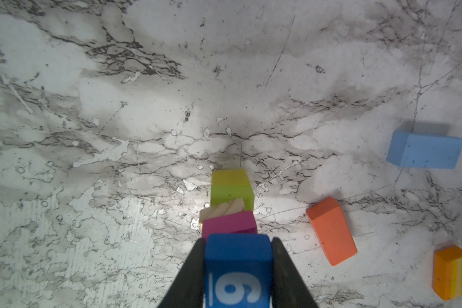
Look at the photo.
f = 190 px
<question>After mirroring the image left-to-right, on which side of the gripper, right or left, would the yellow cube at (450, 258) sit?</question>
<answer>left</answer>
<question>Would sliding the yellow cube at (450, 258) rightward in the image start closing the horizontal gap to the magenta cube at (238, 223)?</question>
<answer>no</answer>
